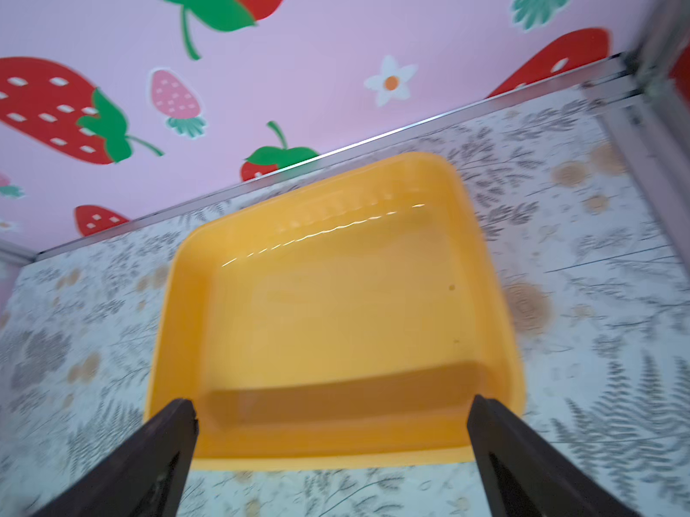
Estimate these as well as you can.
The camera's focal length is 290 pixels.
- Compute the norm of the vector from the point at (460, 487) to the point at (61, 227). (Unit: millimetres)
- 829 mm
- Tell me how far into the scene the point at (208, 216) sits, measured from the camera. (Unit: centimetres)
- 48.7 cm
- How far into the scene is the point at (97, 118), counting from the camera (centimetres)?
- 39.1 cm
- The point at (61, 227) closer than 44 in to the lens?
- yes
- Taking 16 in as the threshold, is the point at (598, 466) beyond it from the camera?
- no
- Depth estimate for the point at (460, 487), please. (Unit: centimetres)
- 24.7 cm
